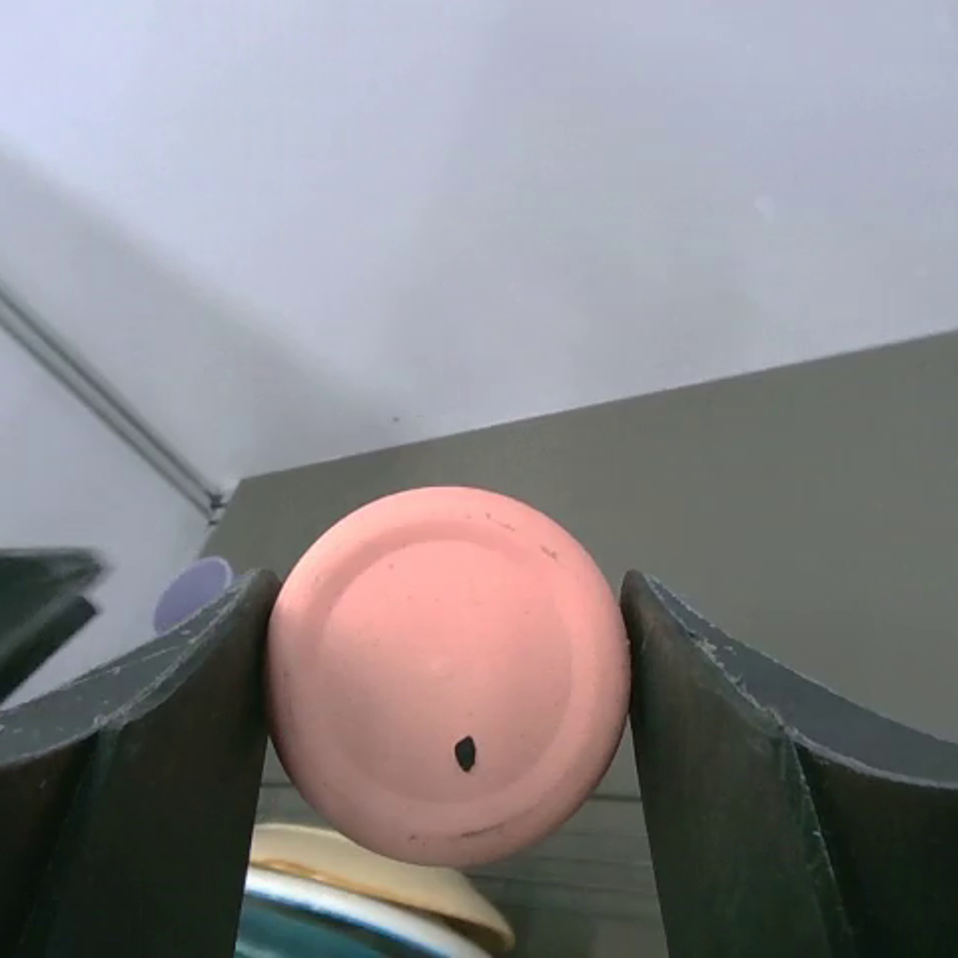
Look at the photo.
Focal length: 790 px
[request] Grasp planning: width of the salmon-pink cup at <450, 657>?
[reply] 5.6 cm
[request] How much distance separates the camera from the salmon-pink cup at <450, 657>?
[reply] 11.8 cm
